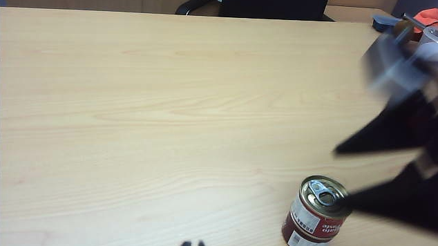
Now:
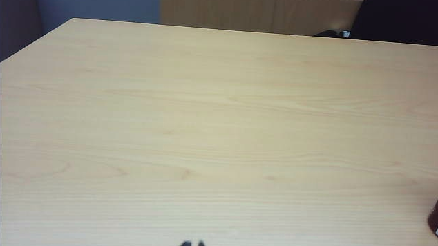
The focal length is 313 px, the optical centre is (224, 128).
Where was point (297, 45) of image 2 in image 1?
[167, 30]
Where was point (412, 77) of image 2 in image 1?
[274, 62]
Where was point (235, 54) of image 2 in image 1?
[97, 47]
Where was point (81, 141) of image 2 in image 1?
out of view
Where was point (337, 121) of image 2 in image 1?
[208, 129]
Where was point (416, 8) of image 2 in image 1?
out of view
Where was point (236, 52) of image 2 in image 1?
[99, 44]
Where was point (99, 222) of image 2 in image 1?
out of view
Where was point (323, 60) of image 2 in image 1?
[194, 49]
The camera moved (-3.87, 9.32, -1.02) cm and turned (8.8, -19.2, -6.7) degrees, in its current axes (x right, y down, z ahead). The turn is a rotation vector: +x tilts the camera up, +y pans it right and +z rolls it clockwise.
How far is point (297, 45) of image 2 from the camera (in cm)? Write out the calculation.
In image 1: (167, 30)
Lens distortion: small
Without the rotation = (167, 30) rotated by (-8.8, 19.2, 6.7) degrees = (282, 81)
Parallax in y = 81 - 45 = 36 px
Pixels from centre = 81 - 128 = -47 px
Depth = (focal length × move down - pixels from centre × move ahead) / parallax = (313 × 9.32 - (-47) × (-1.02)) / 36 = (2917.16 - 47.94) / 36 = 2869.22 / 36 = 79.7 cm
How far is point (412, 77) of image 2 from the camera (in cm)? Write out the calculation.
In image 1: (274, 62)
Lens distortion: small
Without the rotation = (274, 62) rotated by (-8.8, 19.2, 6.7) degrees = (396, 120)
Parallax in y = 120 - 77 = 43 px
Pixels from centre = 120 - 128 = -8 px
Depth = (focal length × move down - pixels from centre × move ahead) / parallax = (313 × 9.32 - (-8) × (-1.02)) / 43 = (2917.16 - 8.16) / 43 = 2909 / 43 = 67.7 cm
